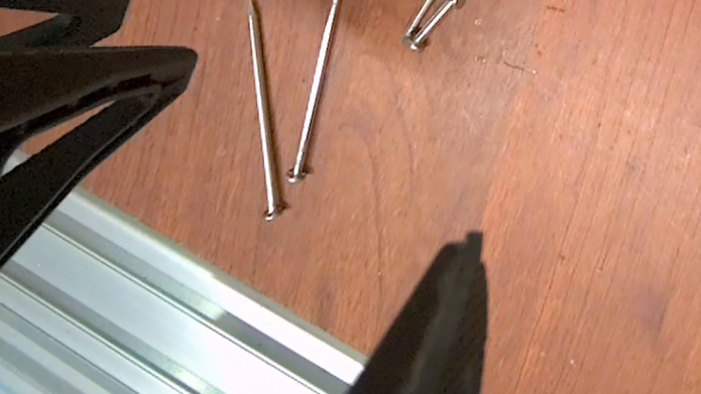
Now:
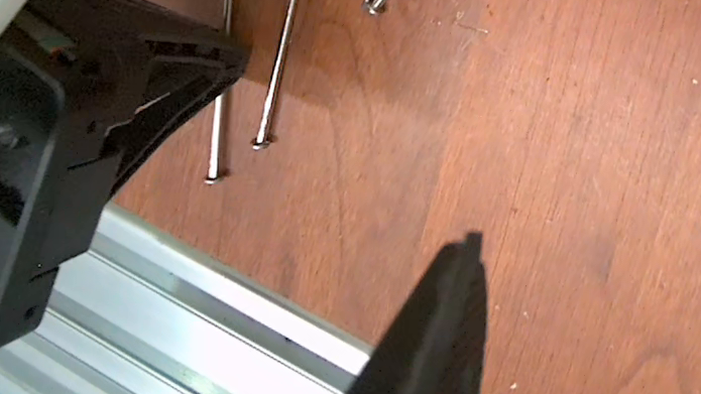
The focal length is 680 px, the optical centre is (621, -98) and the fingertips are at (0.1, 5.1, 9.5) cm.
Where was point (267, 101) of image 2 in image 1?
[303, 132]
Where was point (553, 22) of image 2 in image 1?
[606, 66]
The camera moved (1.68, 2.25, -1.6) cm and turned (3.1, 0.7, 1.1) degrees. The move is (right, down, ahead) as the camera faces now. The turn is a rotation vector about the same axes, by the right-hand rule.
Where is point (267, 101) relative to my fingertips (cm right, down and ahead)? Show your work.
In image 1: (303, 132)
Lens distortion: small
Corrected for the turn = (303, 132) rotated by (-3.1, -0.7, -1.1) degrees = (291, 182)
Parallax in y = 182 − 101 = 81 px
Pixels from centre = 182 − (-98) = 280 px
Depth = (focal length × move down − pixels from centre × move ahead) ÷ parallax = (680 × 2.25 − 280 × (-1.6)) ÷ 81 = (1530 − (-448)) ÷ 81 = 1978 ÷ 81 = 24.4 cm
Right of the camera ≈ -12.7 cm
Down from the camera ≈ 6.7 cm
Offset = (right, down, depth) − fingertips = (-12.7, 6.7, 24.4) − (0.1, 5.1, 9.5) = (-12.8, 1.6, 14.9) cm
Between the fingers? no
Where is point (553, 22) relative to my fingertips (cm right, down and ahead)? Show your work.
In image 1: (606, 66)
Lens distortion: small
Corrected for the turn = (606, 66) rotated by (-3.1, -0.7, -1.1) degrees = (601, 106)
Parallax in y = 106 − 22 = 84 px
Pixels from centre = 106 − (-98) = 204 px
Depth = (focal length × move down − pixels from centre × move ahead) ÷ parallax = (680 × 2.25 − 204 × (-1.6)) ÷ 84 = (1530 − (-326.4)) ÷ 84 = 1856.4 ÷ 84 = 22.1 cm
Right of the camera ≈ -2.2 cm
Down from the camera ≈ 3.6 cm
Offset = (right, down, depth) − fingertips = (-2.2, 3.6, 22.1) − (0.1, 5.1, 9.5) = (-2.3, -1.5, 12.6) cm
Between the fingers? no
